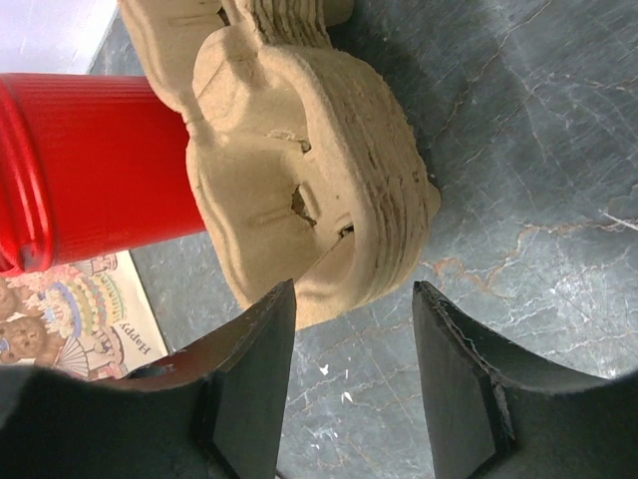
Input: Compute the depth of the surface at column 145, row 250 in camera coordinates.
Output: Around 502 millimeters.
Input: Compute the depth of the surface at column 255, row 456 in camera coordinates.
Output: Around 89 millimeters.
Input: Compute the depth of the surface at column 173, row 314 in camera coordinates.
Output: Around 484 millimeters.
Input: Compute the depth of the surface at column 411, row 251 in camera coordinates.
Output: Around 158 millimeters.
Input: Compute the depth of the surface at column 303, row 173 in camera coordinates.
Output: Around 220 millimeters.
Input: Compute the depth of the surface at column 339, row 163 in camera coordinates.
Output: Around 141 millimeters.
